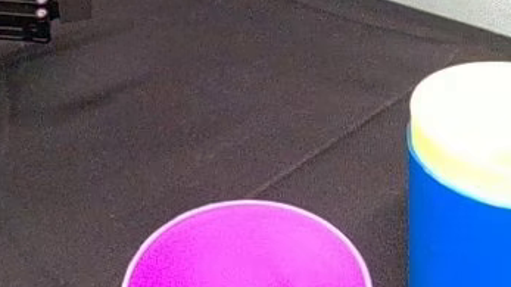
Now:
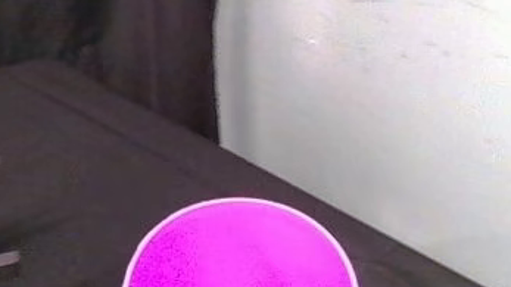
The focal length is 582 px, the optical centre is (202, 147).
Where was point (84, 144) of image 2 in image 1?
out of view
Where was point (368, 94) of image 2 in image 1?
out of view
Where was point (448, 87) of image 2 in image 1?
out of view
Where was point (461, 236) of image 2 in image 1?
out of view
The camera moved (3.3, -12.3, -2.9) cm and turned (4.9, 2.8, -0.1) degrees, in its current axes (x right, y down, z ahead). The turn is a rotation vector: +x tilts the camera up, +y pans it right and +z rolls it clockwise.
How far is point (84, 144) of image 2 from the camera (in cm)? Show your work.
In image 1: out of view, so can't triangulate
Depth ≈ 61.9 cm
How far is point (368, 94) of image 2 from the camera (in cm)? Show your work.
In image 1: out of view, so can't triangulate
Depth ≈ 76.6 cm
